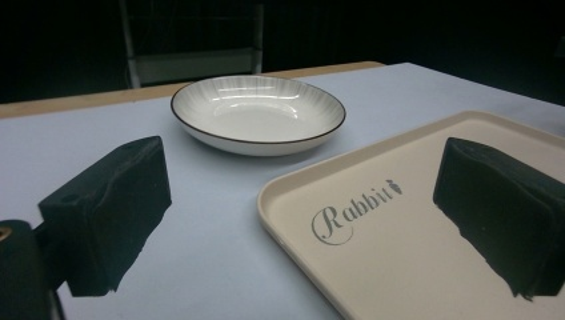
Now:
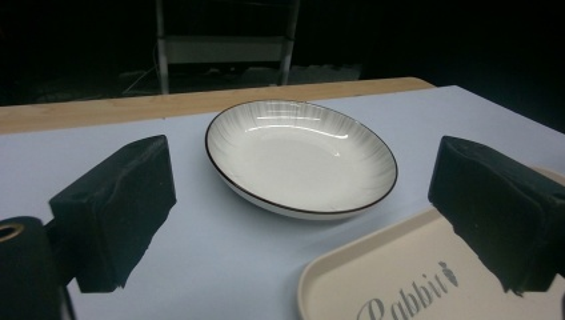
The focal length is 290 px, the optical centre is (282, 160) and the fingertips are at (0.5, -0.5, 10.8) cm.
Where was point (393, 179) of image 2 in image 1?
[342, 119]
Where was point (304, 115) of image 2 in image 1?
[264, 87]
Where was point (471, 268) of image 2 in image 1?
[415, 182]
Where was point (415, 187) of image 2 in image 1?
[365, 133]
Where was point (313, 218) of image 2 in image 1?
[271, 151]
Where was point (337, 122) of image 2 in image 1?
[294, 89]
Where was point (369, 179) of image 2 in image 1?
[324, 128]
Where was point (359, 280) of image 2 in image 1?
[314, 195]
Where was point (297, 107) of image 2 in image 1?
[257, 80]
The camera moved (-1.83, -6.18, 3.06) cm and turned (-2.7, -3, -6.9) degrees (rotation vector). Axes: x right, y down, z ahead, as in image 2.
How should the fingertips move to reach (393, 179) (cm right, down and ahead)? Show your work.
In image 1: (342, 119)
Lens distortion: small
Corrected for the turn = (342, 119) rotated by (2.7, 3, 6.9) degrees = (364, 113)
Disparity in y = 113 − 179 = -66 px
Pixels from centre = 113 − 160 = -47 px
Depth = (focal length × move down − pixels from centre × move ahead) / disparity = (290 × (-6.18) − (-47) × 3.06) / (-66) = (-1792.2 − (-143.82)) / (-66) = -1648.38 / (-66) = 25.0 cm
Right of the camera = (x − centre x) × depth / focal length = (393 − 282) × 25.0 / 290 = 9.6 cm
Down from the camera = (y − centre y) × depth / focal length = (179 − 160) × 25.0 / 290 = 1.6 cm
From the fingertips = (right, down, depth) − fingertips = (9.6, 1.6, 25.0) − (0.5, -0.5, 10.8) = (9.1, 2.1, 14.2) cm
Between the fingers? no
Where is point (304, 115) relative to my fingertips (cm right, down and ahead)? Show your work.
In image 1: (264, 87)
Lens distortion: small
Corrected for the turn = (264, 87) rotated by (2.7, 3, 6.9) degrees = (289, 72)
Disparity in y = 72 − 115 = -43 px
Pixels from centre = 72 − 160 = -88 px
Depth = (focal length × move down − pixels from centre × move ahead) / disparity = (290 × (-6.18) − (-88) × 3.06) / (-43) = (-1792.2 − (-269.28)) / (-43) = -1522.92 / (-43) = 35.4 cm
Right of the camera = (x − centre x) × depth / focal length = (304 − 282) × 35.4 / 290 = 2.7 cm
Down from the camera = (y − centre y) × depth / focal length = (115 − 160) × 35.4 / 290 = -5.5 cm
From the fingertips = (right, down, depth) − fingertips = (2.7, -5.5, 35.4) − (0.5, -0.5, 10.8) = (2.2, -5.0, 24.6) cm
Between the fingers? no
